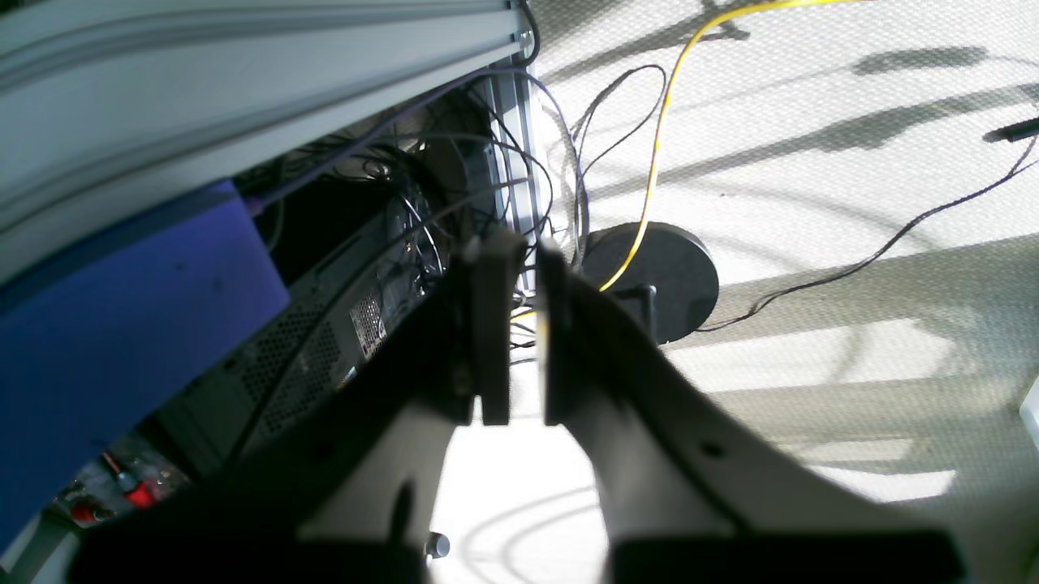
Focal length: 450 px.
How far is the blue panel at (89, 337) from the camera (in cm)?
10.9
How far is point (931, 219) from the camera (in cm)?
58.4
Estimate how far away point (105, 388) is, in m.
0.112
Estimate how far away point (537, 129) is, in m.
0.616
